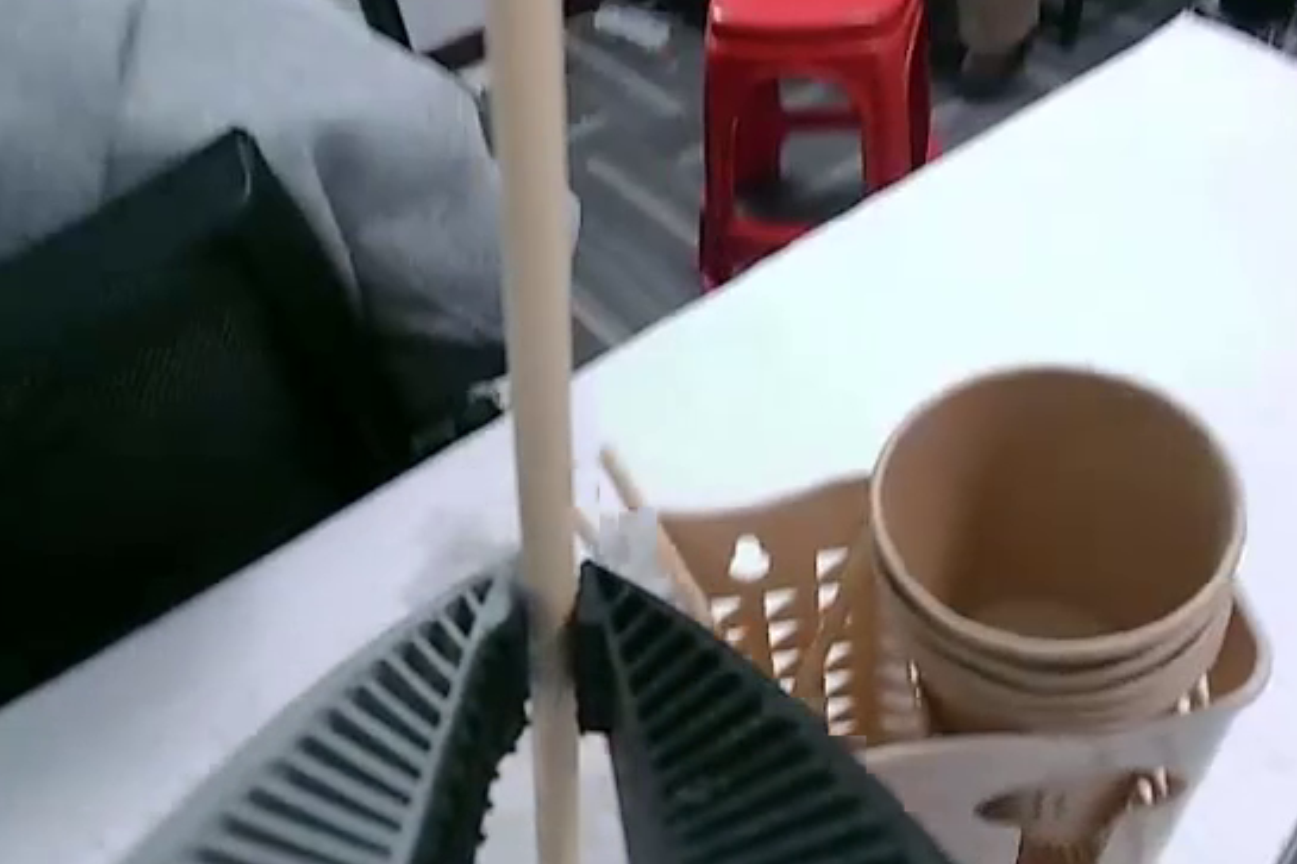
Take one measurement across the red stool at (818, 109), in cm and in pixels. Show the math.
True size: about 29.5 cm
Opposite edges: (705, 109), (929, 109)
Apparent size = 929 - 705 = 224 px
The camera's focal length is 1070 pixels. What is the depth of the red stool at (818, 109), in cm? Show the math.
Depth = focal length * true size / apparent size = 1070 * 29.5 / 224 = 140.9 cm
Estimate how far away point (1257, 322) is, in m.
0.492
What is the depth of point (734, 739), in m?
0.100
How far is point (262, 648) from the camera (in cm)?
49.6
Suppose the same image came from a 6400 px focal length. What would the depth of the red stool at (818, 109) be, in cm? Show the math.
Depth = focal length * true size / apparent size = 6400 * 29.5 / 224 = 842.9 cm
